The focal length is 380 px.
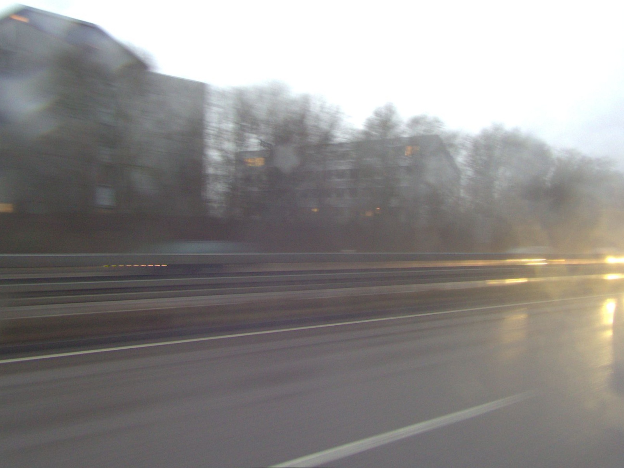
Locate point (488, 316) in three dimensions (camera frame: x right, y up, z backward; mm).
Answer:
(3431, -1554, -7661)

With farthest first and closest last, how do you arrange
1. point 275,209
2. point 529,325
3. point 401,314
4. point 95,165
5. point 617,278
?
point 275,209
point 95,165
point 617,278
point 401,314
point 529,325

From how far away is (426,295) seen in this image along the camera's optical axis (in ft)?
32.6

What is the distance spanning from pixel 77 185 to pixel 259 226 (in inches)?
462

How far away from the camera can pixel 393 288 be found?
10.7 metres

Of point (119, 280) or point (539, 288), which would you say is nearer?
point (119, 280)

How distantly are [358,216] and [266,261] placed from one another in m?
26.1

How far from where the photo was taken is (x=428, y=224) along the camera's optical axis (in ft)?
132

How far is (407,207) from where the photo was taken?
4332cm

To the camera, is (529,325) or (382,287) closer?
(529,325)

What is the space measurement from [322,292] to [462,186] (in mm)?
31298

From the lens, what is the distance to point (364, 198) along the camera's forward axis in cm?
3356

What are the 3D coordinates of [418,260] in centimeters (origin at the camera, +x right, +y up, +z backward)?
(269, -64, -990)

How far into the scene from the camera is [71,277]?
6.39 meters

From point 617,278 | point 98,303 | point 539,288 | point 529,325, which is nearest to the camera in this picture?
point 98,303

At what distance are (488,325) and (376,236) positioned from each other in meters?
29.6

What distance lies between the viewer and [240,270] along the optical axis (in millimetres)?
7862

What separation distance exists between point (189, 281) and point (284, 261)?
6.88 feet

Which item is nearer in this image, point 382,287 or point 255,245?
point 255,245

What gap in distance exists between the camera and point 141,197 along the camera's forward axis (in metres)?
23.2

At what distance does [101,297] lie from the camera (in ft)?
19.6

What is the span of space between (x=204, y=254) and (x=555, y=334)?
610 cm

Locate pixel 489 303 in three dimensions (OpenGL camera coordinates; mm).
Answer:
(4294, -1627, -9511)
